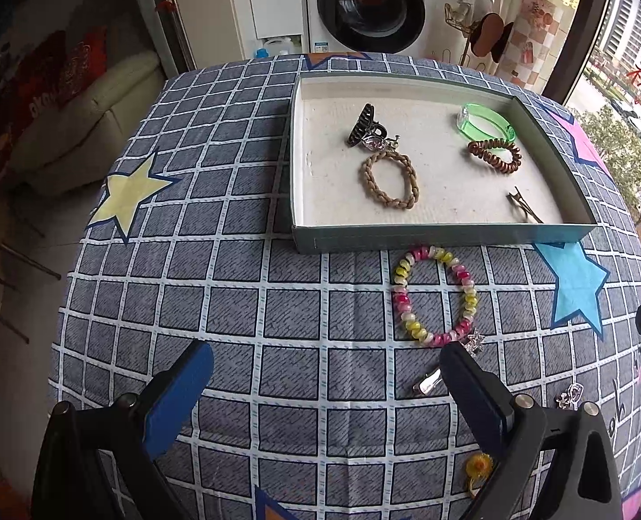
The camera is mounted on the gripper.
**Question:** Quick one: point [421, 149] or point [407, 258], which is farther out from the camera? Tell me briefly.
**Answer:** Point [421, 149].

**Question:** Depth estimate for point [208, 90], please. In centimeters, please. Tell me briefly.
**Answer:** Roughly 31.6 centimeters from the viewpoint.

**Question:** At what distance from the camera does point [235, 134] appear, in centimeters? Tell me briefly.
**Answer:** I'd say 26.3 centimeters.

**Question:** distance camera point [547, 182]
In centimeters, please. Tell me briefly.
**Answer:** The camera is 22.0 centimeters from point [547, 182].

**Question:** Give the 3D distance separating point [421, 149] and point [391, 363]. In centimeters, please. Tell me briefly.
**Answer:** ~19.5 centimeters

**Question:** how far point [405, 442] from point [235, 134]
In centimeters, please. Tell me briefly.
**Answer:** About 31.7 centimeters.

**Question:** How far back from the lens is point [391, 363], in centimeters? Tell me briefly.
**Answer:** Around 16.1 centimeters.

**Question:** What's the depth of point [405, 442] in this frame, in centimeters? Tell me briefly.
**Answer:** The camera is 13.9 centimeters from point [405, 442].

